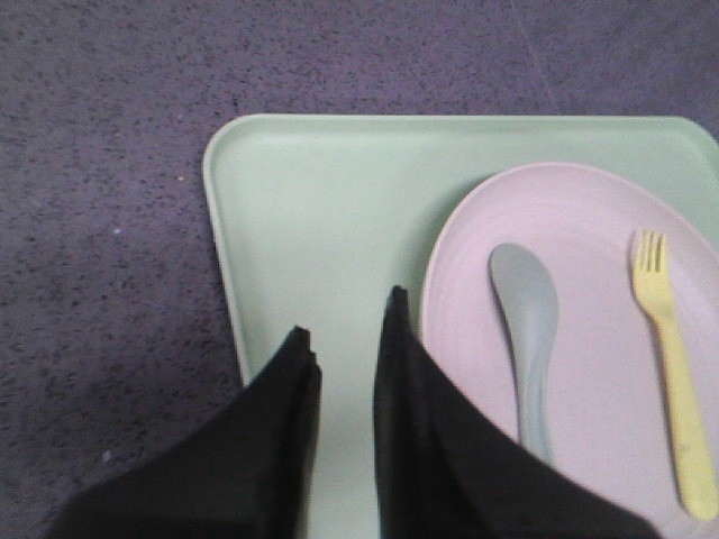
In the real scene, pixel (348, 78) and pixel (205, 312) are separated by 161 millimetres, point to point.
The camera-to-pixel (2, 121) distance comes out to 237 millimetres.
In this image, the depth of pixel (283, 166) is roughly 276 millimetres.
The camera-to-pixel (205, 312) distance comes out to 238 millimetres.
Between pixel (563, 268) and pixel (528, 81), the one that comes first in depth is pixel (563, 268).
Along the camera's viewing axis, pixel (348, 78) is 319 millimetres out.
